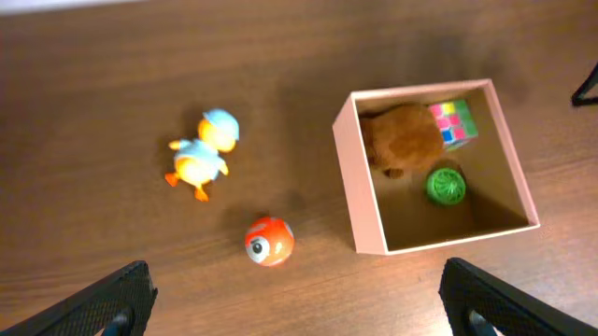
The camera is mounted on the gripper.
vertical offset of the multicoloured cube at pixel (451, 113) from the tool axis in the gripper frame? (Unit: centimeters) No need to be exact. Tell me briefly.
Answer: It's 4cm down.
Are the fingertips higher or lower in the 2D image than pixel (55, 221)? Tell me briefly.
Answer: The fingertips are lower in the 2D image.
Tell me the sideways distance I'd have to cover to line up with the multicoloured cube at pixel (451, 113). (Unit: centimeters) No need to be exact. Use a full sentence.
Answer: With respect to the gripper tips, the lateral displacement of the multicoloured cube at pixel (451, 113) is 21cm to the right.
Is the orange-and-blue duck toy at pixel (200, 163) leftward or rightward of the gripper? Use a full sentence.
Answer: To grasp the orange-and-blue duck toy at pixel (200, 163), the jaws have to slide left.
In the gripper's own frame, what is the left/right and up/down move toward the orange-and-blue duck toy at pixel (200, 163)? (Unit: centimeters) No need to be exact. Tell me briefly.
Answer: It's 13cm to the left and 9cm down.
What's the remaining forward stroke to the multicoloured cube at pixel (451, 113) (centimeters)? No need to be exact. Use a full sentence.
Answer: The along-axis distance from the fingertips to the multicoloured cube at pixel (451, 113) works out to 34cm.
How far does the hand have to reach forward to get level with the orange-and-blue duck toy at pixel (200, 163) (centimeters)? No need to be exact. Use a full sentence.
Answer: The fingertips would draw level with the orange-and-blue duck toy at pixel (200, 163) after a forward move of 27cm.
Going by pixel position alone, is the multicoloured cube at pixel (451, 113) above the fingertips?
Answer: Yes.
